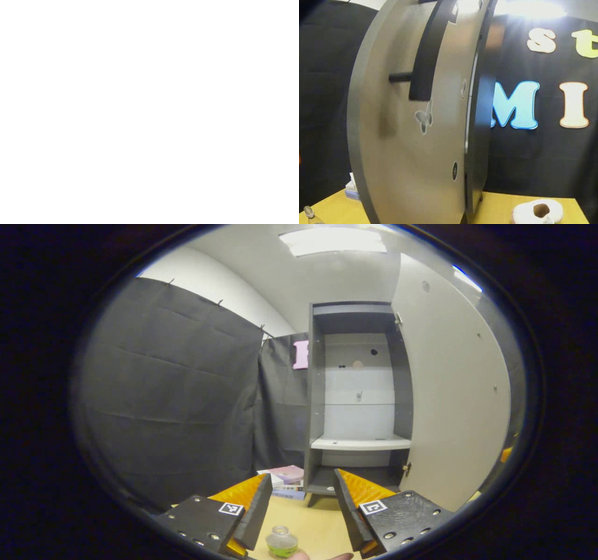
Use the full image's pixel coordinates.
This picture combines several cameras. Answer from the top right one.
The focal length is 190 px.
- the spot at <589, 78> camera range (cm): 75.6
- camera range to the spot at <554, 42> (cm): 88.4
- the spot at <586, 124> distance to camera (cm): 70.5
